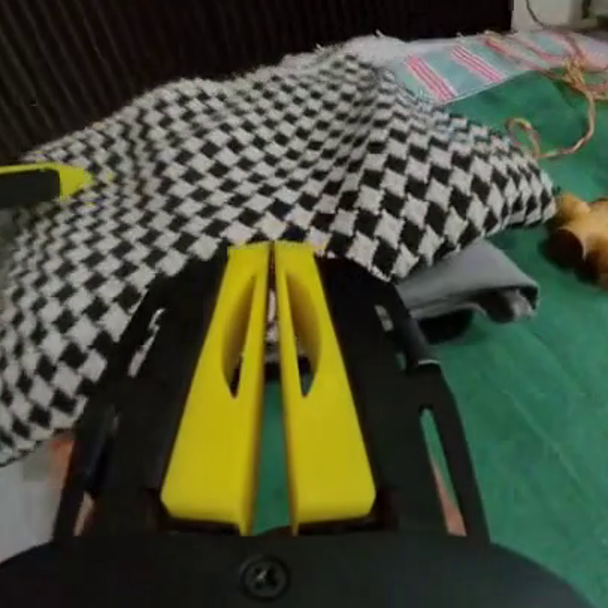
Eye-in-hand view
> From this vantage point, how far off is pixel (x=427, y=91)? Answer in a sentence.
Pixel (x=427, y=91) appears at a camera distance of 58.2 cm.
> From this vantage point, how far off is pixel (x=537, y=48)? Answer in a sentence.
Pixel (x=537, y=48) appears at a camera distance of 60.6 cm.
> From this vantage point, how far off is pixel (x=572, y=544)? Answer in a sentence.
Pixel (x=572, y=544) appears at a camera distance of 28.1 cm.
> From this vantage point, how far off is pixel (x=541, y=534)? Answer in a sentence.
Pixel (x=541, y=534) appears at a camera distance of 29.2 cm.
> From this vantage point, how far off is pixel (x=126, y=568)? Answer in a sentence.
Pixel (x=126, y=568) appears at a camera distance of 4.7 cm.
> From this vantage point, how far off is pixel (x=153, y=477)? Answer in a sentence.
Pixel (x=153, y=477) appears at a camera distance of 6.5 cm.
